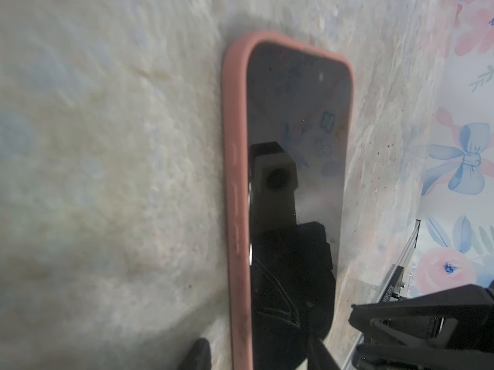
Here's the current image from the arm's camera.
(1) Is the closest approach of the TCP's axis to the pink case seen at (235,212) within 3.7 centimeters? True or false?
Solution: False
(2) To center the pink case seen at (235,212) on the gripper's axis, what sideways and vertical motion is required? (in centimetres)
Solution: The sideways and vertical offset from the gripper's axis to the pink case seen at (235,212) is 0.7 centimeters left and 4.7 centimeters up.
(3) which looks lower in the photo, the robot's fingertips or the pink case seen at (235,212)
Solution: The robot's fingertips are lower in the photo.
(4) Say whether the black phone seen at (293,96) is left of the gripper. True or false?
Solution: False
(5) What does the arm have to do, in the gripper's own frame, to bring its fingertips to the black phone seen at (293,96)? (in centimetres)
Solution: Shift 1.5 centimeters right, 8.1 centimeters up and 3.8 centimeters forward.
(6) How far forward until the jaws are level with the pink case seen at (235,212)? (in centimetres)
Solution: Something like 1.8 centimeters.
